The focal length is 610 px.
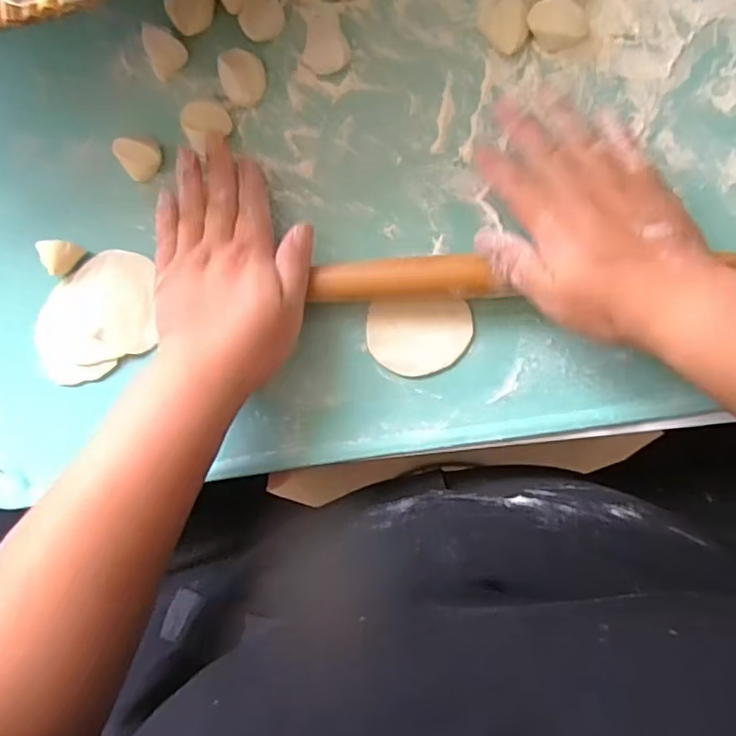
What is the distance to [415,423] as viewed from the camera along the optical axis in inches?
14.61

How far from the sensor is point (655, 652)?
18.1cm

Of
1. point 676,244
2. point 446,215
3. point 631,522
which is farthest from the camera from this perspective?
point 446,215

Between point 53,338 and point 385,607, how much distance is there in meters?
0.29

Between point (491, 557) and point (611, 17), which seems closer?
point (491, 557)

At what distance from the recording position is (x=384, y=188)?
0.38 metres

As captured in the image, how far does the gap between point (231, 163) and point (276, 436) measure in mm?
171

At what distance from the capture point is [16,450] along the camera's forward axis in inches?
15.72

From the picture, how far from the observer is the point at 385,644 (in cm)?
20.3

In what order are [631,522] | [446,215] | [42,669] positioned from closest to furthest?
1. [42,669]
2. [631,522]
3. [446,215]

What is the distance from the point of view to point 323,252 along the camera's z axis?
1.251 feet

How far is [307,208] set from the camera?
0.38 metres

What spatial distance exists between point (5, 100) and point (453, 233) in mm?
313

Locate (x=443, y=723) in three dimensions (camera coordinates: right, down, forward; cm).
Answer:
(2.1, 9.9, 16.9)

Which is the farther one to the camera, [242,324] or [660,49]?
[660,49]

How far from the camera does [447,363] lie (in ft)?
1.22

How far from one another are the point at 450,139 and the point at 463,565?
0.25 m

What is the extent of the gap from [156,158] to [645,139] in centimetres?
30.2

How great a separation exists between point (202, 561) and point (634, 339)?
32.3 centimetres

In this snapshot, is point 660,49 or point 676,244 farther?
point 660,49

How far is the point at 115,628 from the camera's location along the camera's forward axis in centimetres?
28.2

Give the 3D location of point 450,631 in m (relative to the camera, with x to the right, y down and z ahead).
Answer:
(0.028, 0.090, 0.207)

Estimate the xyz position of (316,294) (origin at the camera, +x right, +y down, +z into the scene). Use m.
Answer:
(-0.030, -0.044, 0.362)
